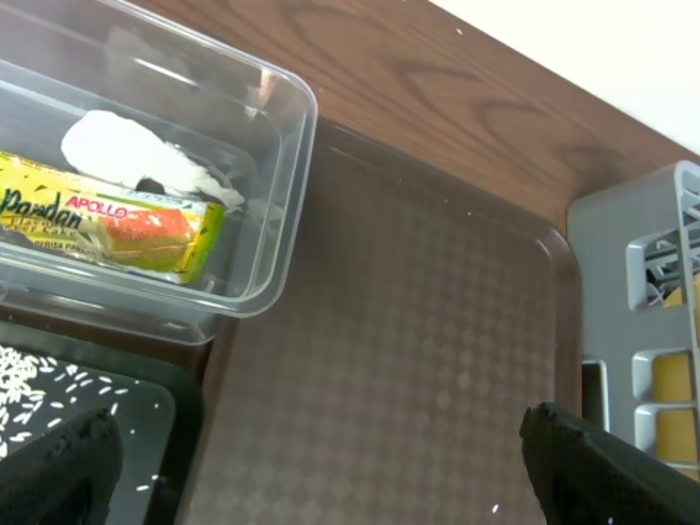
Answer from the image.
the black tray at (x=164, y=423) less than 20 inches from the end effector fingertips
yes
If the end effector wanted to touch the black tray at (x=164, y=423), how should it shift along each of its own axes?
left: 3.6 inches, down: 5.1 inches and forward: 5.2 inches
